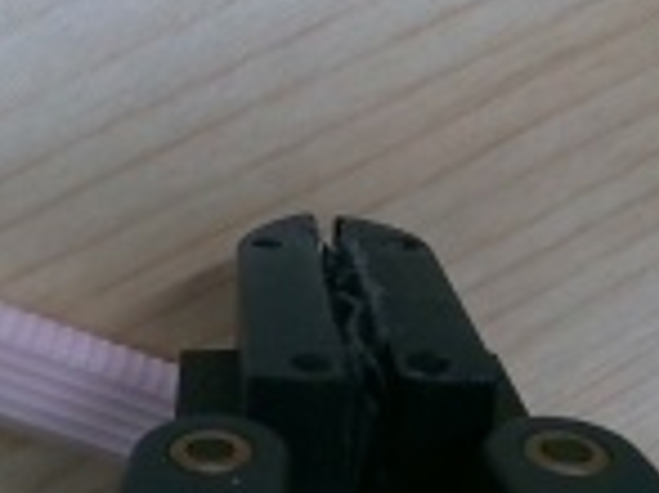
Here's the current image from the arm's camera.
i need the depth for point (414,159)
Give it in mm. Somewhere near 119 mm.
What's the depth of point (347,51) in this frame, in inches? Looks like 4.5 in.
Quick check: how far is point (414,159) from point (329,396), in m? Close to 0.049 m.
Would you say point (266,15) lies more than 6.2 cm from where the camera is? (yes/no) yes
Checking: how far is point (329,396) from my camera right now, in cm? I'd estimate 7.7 cm.
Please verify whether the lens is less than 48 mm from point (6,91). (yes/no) no
